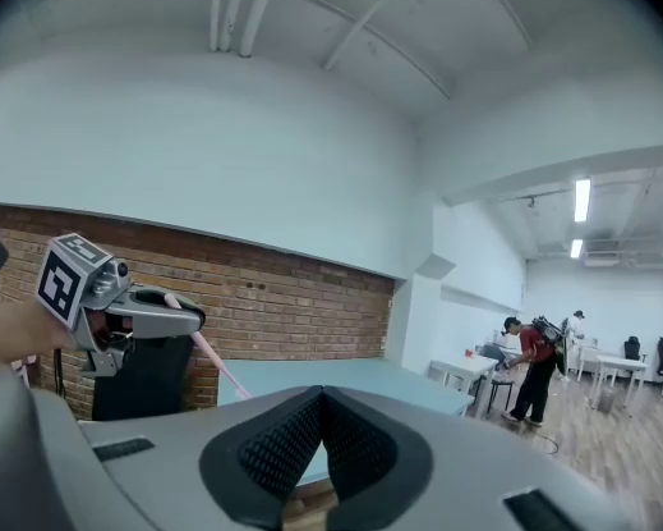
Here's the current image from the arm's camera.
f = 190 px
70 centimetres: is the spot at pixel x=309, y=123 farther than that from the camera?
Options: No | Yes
Yes
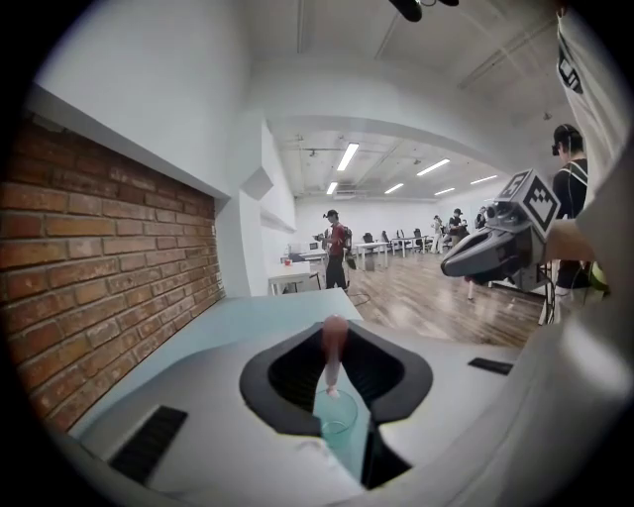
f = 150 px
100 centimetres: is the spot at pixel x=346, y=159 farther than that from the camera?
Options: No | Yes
Yes
